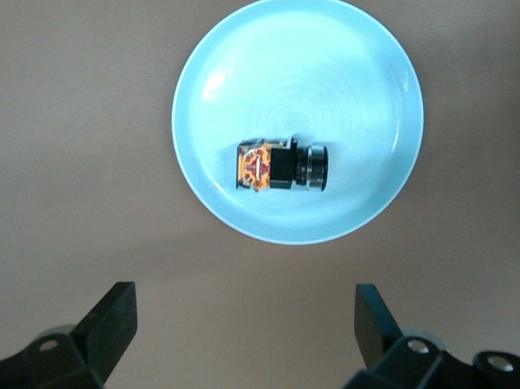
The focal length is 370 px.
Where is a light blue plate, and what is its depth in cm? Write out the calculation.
Location: (305, 67)
Edges: (172, 119), (422, 119)
Size in pixels = 422 - 172 = 250 px
Real size ≈ 18.5 cm
Distance = focal length × real size / size in pixels = 370 × 18.5 / 250 = 27.4 cm
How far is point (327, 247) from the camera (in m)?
0.32
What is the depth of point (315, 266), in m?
0.32
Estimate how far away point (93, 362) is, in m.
0.11
